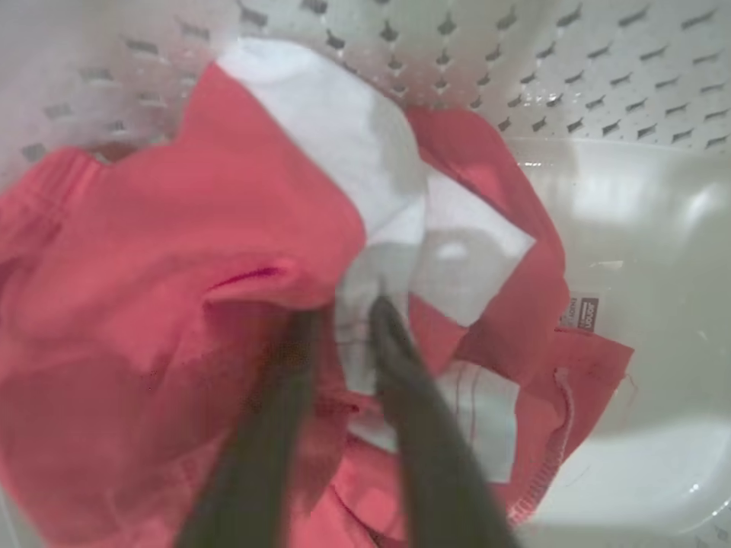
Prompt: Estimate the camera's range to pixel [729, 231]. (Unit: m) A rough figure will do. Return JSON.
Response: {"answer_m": 0.14}

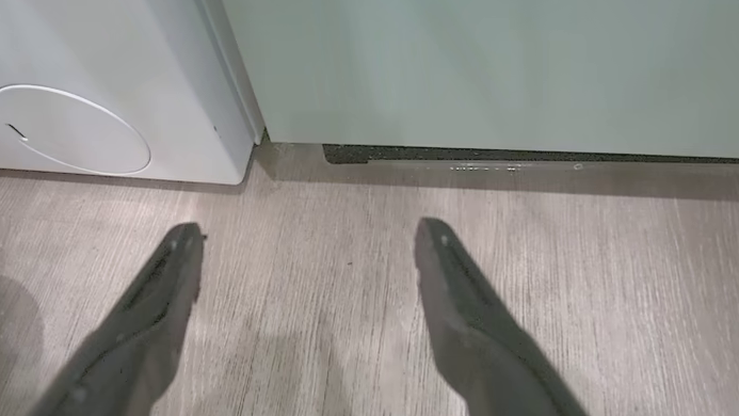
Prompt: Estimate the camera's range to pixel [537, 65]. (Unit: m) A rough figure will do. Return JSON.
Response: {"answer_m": 0.26}

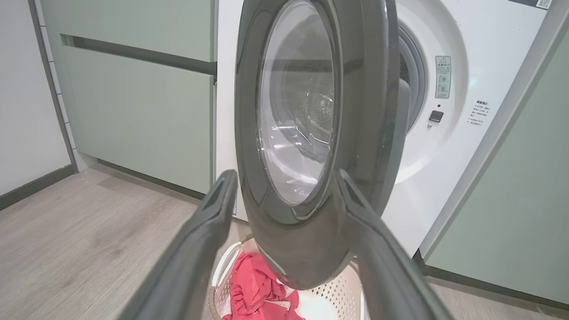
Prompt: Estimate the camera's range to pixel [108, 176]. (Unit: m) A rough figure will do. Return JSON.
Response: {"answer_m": 0.96}

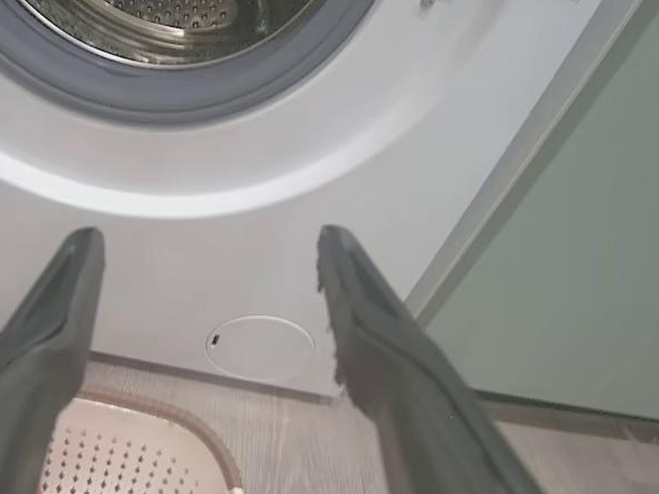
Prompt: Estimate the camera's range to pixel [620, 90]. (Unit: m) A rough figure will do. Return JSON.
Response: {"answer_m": 0.42}

